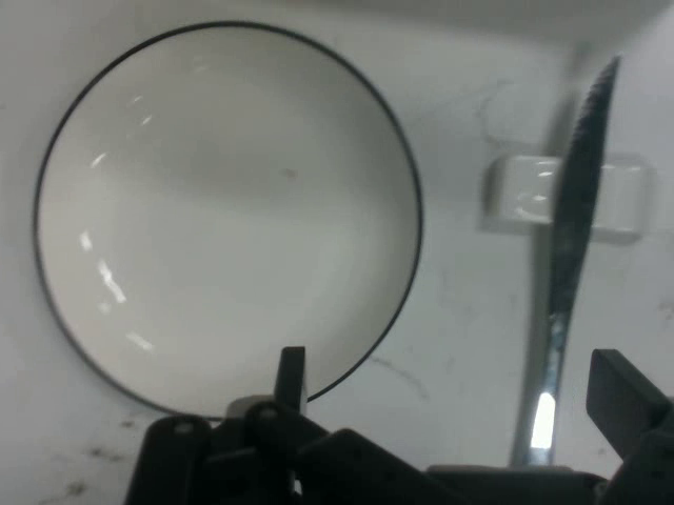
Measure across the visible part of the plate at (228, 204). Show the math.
Physical size ≈ 18.0 cm
Edge pixels: (37, 253), (417, 179)
Size in pixels = √((417 − 37)² + (253 − 179)²) = 387 px
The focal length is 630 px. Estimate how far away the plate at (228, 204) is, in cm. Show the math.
Distance = focal length × physical size ÷ size in pixels = 630 × 18.0 ÷ 387 = 29.3 cm
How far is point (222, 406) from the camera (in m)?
0.290
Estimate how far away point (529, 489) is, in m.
0.101
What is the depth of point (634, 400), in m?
0.142
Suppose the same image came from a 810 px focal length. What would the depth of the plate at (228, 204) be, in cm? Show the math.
Distance = focal length × physical size ÷ size in pixels = 810 × 18.0 ÷ 387 = 37.7 cm
